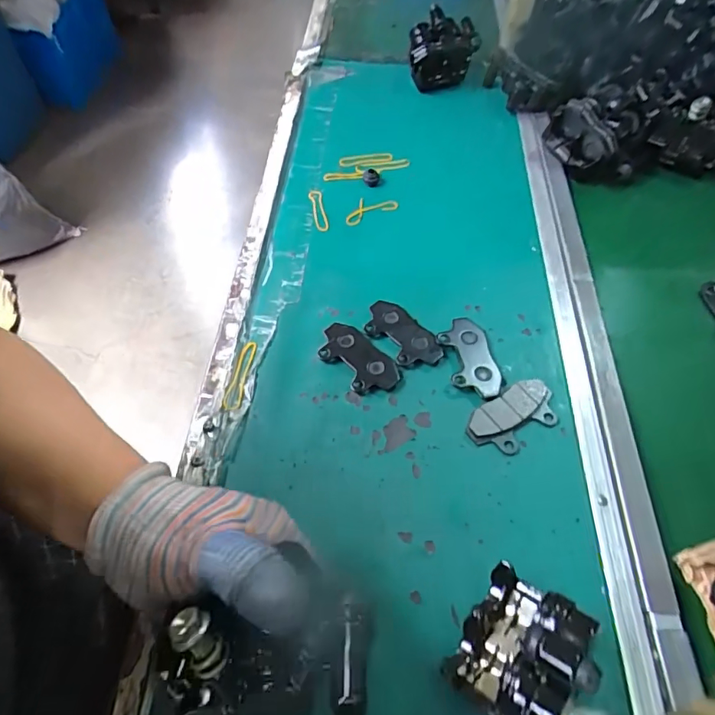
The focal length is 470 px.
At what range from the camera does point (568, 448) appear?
1.118 ft

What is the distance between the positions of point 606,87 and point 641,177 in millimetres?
104

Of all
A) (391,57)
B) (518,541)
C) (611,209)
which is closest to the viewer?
(518,541)

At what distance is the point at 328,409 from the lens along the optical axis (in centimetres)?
35.6

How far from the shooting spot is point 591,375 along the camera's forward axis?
1.211ft

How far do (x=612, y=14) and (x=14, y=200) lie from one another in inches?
62.37

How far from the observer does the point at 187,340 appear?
1.316m

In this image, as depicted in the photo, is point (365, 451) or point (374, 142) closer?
point (365, 451)

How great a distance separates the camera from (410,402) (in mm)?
360

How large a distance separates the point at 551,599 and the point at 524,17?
2.388ft

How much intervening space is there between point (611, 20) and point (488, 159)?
0.230m

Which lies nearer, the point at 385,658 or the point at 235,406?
the point at 385,658

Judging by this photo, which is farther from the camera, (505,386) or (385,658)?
(505,386)

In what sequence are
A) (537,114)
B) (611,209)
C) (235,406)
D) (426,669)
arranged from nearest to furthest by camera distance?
(426,669), (235,406), (611,209), (537,114)

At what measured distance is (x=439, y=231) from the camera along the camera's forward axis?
0.526m

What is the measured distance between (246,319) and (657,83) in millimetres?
552

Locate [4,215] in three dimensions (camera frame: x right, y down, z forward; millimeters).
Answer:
(-1041, -419, 1393)

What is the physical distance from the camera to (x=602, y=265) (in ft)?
1.464

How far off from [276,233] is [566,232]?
28.6 cm

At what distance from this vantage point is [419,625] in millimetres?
277

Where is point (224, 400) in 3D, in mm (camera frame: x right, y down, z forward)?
(-100, 32, 354)

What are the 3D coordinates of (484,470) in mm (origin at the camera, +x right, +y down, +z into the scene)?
(89, 79, 329)

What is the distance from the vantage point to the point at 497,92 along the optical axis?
2.019 feet
